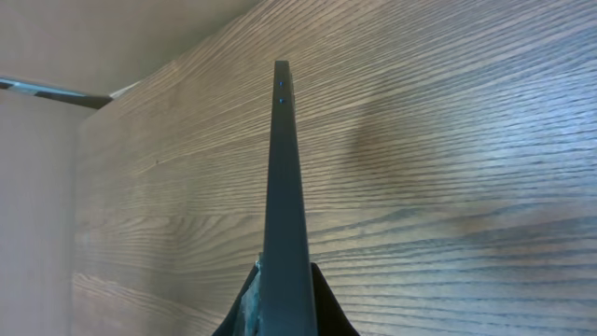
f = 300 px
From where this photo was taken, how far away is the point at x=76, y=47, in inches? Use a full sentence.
In camera coordinates, the point at x=76, y=47 has a depth of 18.1 in.
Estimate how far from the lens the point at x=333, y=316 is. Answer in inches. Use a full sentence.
The point at x=333, y=316 has a depth from the camera of 2.4 in.
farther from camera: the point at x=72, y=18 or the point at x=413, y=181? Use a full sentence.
From the camera's viewpoint, the farther of the point at x=72, y=18 and the point at x=413, y=181 is the point at x=72, y=18.
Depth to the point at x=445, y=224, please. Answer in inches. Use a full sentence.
In this image, the depth of the point at x=445, y=224 is roughly 8.7 in.
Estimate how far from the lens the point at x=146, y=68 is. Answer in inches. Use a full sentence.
From where the picture was taken, the point at x=146, y=68 is about 21.0 in away.
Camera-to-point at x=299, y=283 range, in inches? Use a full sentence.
The point at x=299, y=283 has a depth from the camera of 2.7 in.
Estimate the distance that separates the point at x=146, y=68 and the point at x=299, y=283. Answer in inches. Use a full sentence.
The point at x=299, y=283 lies at a distance from the point at x=146, y=68 of about 22.6 in.
